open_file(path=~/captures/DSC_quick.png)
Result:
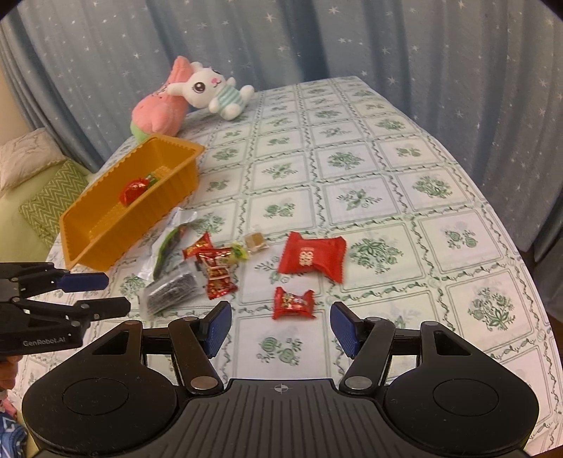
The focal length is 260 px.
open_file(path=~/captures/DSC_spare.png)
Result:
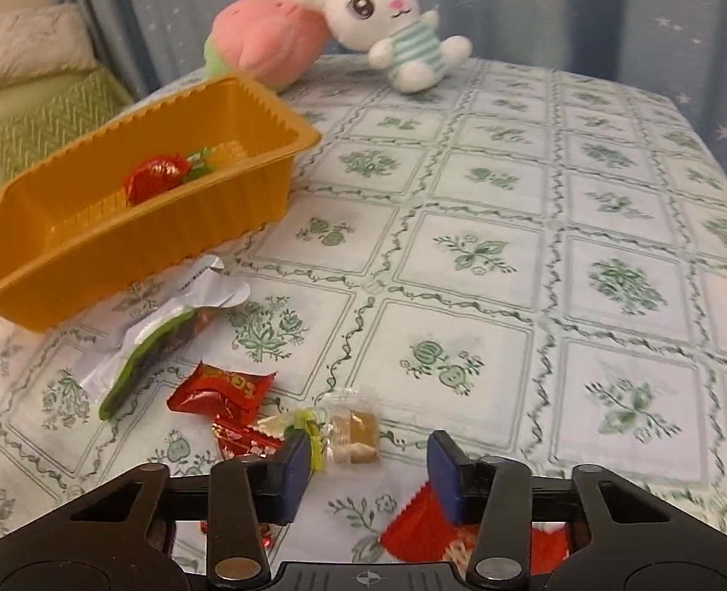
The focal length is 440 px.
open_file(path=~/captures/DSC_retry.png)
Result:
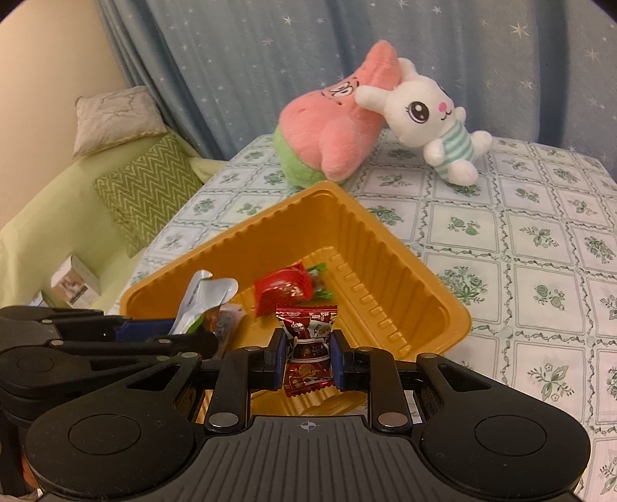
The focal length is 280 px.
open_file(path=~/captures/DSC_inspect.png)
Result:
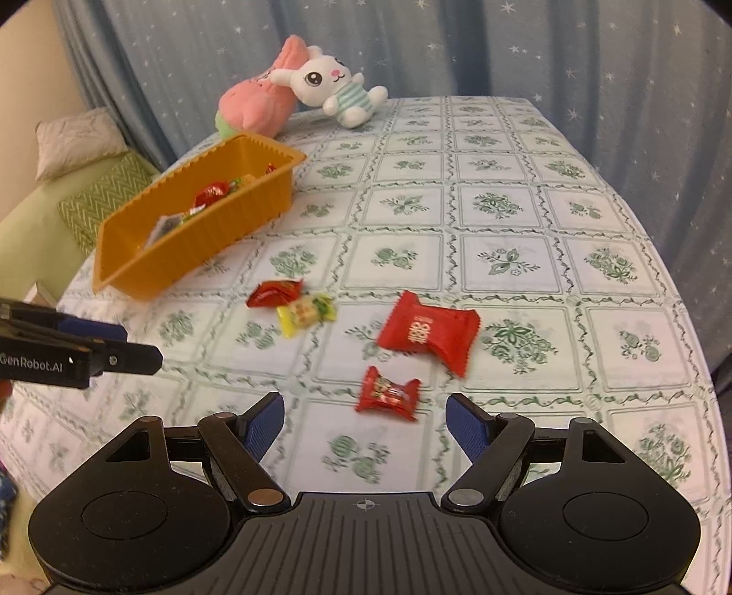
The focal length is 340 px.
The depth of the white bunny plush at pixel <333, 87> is 48 cm.
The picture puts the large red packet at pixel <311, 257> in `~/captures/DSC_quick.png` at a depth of 25 cm.
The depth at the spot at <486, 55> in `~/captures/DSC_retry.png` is 35 cm.
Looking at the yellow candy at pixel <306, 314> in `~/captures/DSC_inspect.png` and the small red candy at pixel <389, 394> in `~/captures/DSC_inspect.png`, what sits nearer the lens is the small red candy.
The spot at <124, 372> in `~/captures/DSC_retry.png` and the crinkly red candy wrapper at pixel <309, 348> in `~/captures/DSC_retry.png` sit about 9 cm from each other.
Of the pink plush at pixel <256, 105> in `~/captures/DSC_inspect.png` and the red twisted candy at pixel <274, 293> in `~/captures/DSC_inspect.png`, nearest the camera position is the red twisted candy.
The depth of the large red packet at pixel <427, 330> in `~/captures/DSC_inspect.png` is 22 cm.
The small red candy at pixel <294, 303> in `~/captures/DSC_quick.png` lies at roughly 23 cm from the camera.
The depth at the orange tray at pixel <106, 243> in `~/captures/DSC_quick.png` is 31 cm.
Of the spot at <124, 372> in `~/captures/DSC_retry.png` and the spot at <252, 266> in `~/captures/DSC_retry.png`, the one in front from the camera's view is the spot at <124, 372> in `~/captures/DSC_retry.png`.
